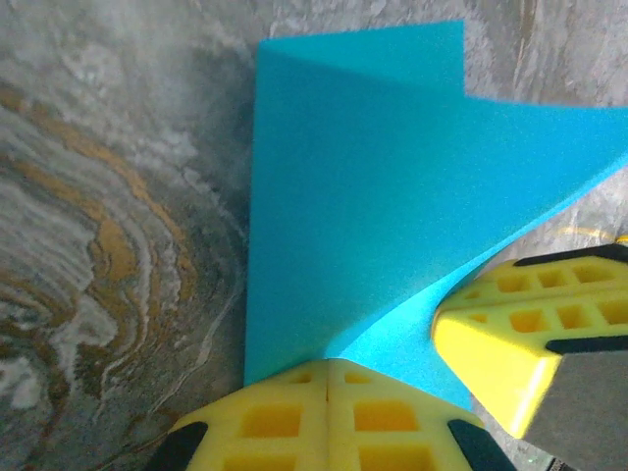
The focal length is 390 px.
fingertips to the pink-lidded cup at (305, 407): not in frame
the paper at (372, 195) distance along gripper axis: 1.4 centimetres
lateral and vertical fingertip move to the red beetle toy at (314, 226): can't see any red beetle toy
